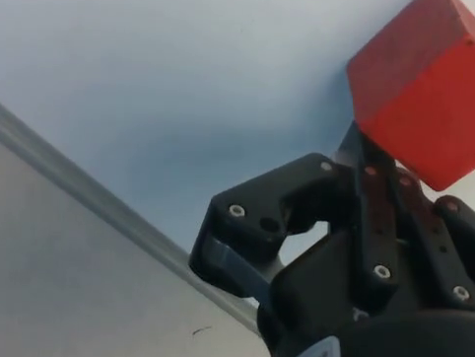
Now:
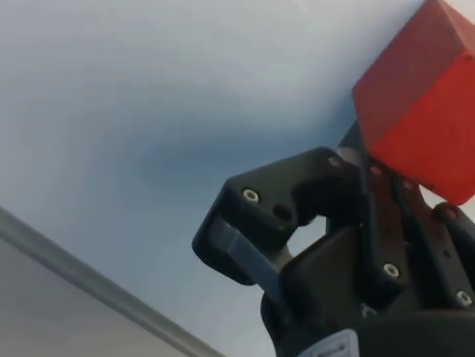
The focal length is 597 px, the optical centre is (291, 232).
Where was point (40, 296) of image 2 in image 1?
[64, 236]
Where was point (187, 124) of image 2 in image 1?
[228, 38]
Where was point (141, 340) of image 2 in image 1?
[166, 288]
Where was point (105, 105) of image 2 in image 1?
[142, 13]
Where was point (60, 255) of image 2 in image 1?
[87, 188]
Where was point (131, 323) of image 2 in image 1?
[157, 269]
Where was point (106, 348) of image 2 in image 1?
[130, 296]
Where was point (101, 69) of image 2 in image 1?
out of view
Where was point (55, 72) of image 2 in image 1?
out of view
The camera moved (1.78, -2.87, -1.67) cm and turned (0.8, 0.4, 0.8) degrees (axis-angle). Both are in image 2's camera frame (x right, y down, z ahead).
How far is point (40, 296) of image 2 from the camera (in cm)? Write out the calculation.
Same point in image 1: (64, 236)
Lens distortion: small
Corrected for the turn = (64, 236) rotated by (-0.8, -0.4, -0.8) degrees = (59, 248)
Disparity in y = 248 − 296 = -48 px
Pixels from centre = 248 − 232 = 16 px
Depth = (focal length × move down − pixels from centre × move ahead) / disparity = (597 × (-2.87) − 16 × (-1.67)) / (-48) = (-1713.39 − (-26.72)) / (-48) = -1686.67 / (-48) = 35.1 cm
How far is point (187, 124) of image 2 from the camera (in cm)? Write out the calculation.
Same point in image 1: (228, 38)
Lens distortion: small
Corrected for the turn = (228, 38) rotated by (-0.8, -0.4, -0.8) degrees = (221, 48)
Disparity in y = 48 − 124 = -76 px
Pixels from centre = 48 − 232 = -184 px
Depth = (focal length × move down − pixels from centre × move ahead) / disparity = (597 × (-2.87) − (-184) × (-1.67)) / (-76) = (-1713.39 − 307.28) / (-76) = -2020.67 / (-76) = 26.6 cm
